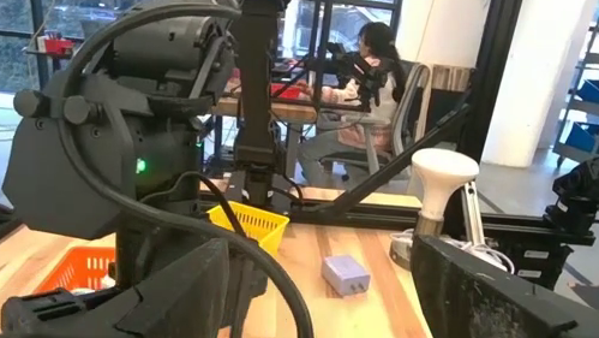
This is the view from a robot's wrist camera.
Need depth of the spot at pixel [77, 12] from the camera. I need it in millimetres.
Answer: Close to 3774 mm.
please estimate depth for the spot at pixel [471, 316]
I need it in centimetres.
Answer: About 7.8 cm from the camera.
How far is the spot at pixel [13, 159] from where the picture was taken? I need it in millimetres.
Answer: The camera is 175 mm from the spot at pixel [13, 159].
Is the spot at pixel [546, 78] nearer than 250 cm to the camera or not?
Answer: No
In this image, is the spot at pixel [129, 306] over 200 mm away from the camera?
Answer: No
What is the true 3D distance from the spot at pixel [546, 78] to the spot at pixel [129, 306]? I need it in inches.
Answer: They're about 169.6 in apart.
